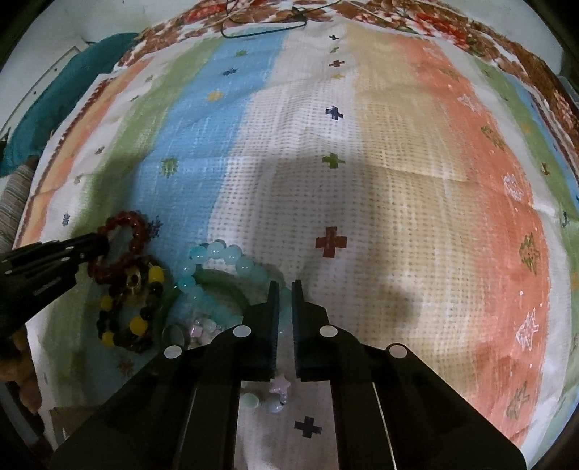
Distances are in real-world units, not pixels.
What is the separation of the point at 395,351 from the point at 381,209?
0.092m

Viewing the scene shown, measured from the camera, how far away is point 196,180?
164 millimetres

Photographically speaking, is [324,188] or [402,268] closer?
[402,268]

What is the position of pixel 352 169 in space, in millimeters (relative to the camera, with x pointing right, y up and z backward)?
(44, 47, -146)

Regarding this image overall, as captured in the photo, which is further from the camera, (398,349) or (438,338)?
(438,338)

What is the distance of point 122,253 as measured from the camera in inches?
6.03

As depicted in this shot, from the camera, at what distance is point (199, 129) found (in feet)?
0.612

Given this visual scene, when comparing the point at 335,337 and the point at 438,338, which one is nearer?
the point at 335,337

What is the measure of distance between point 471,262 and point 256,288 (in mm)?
146

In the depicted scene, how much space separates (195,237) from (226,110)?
0.438 ft

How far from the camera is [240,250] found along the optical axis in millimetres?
137

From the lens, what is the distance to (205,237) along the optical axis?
0.144 meters

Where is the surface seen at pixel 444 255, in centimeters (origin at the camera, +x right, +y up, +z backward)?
(10.1, -1.3, -11.9)

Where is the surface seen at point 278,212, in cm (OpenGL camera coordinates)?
(-0.6, 1.5, -14.3)

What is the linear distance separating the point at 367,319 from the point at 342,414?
7.6 centimetres

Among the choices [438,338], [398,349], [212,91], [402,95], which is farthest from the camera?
[212,91]

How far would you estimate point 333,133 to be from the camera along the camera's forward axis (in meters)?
0.162

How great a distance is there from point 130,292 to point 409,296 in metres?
0.199

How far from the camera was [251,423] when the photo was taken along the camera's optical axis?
0.097 meters

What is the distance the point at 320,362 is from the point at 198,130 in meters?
0.213

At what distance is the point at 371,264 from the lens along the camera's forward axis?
12.3 centimetres

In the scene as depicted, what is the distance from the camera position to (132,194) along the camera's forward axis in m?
0.174

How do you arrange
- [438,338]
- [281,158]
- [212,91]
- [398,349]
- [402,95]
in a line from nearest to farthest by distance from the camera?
1. [398,349]
2. [438,338]
3. [281,158]
4. [402,95]
5. [212,91]
